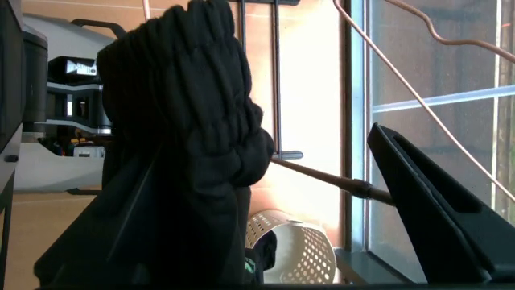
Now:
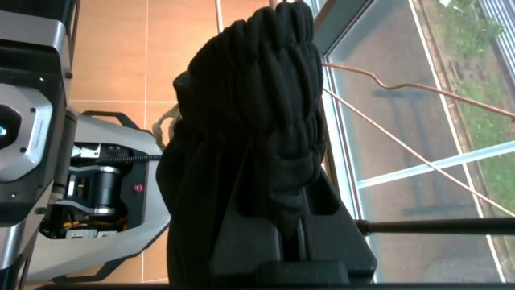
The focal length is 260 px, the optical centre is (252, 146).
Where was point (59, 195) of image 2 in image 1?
[39, 132]
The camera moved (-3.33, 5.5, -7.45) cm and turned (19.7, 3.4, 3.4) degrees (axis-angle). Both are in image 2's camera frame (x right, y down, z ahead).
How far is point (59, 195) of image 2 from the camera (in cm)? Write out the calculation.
In image 1: (39, 132)
Lens distortion: small
With the camera's turn undone = (39, 132) rotated by (-19.7, -3.4, -3.4) degrees = (2, 240)
Disparity in x = 2 - 59 = -57 px
Pixels from centre = 2 - 252 = -250 px
Depth = (focal length × move right - pixels from centre × move ahead) / disparity = (260 × (-3.33) - (-250) × (-7.45)) / (-57) = (-865.8 - 1862.5) / (-57) = -2728.3 / (-57) = 47.9 cm
